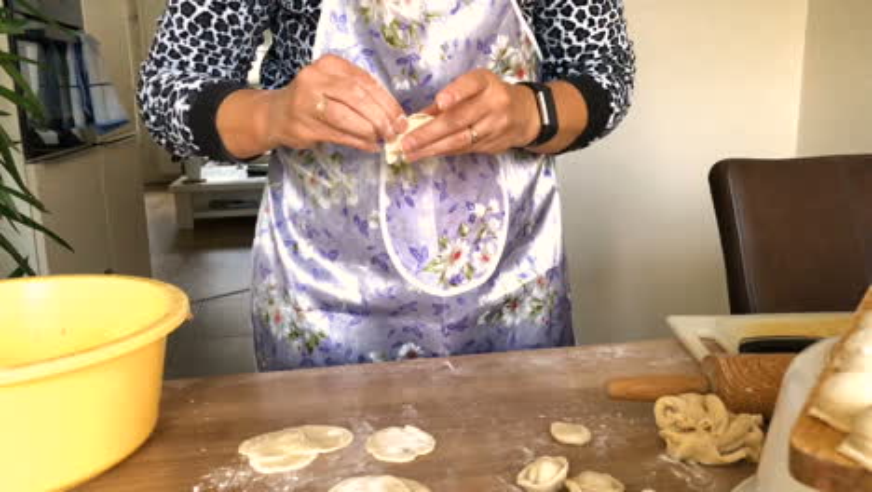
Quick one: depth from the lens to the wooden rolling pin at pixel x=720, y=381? Somewhere near 46.6 inches.
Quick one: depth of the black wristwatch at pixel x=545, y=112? Somewhere near 53.8 inches.
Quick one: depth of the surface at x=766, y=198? Somewhere near 64.4 inches.
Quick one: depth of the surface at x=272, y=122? Somewhere near 51.2 inches.
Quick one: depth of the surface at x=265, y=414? Somewhere near 47.8 inches.
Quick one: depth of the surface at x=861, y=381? Somewhere near 35.1 inches.
